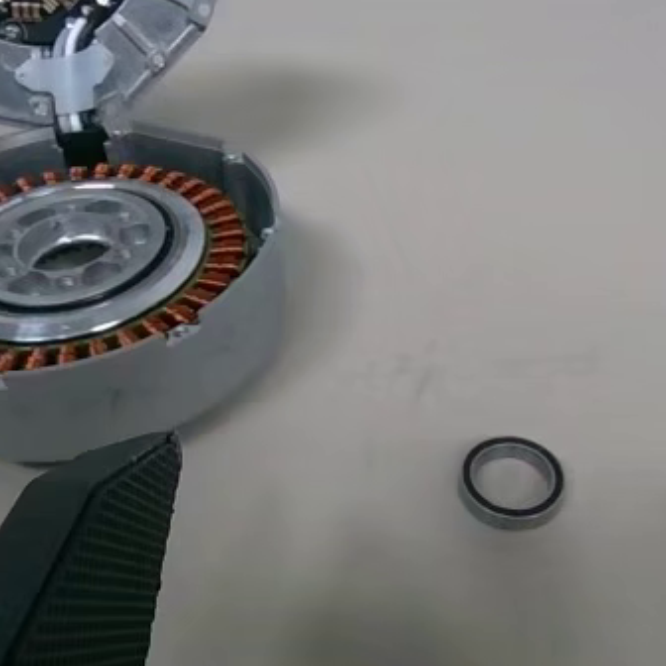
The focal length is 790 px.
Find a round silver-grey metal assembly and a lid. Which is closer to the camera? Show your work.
Round silver-grey metal assembly: at (504, 448), depth: about 15.4 cm
Lid: at (32, 8), depth: about 19.0 cm
Depths: 15.4 < 19.0
Answer: round silver-grey metal assembly
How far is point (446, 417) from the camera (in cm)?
16.3
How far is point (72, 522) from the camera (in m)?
0.072
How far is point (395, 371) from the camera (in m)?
0.173
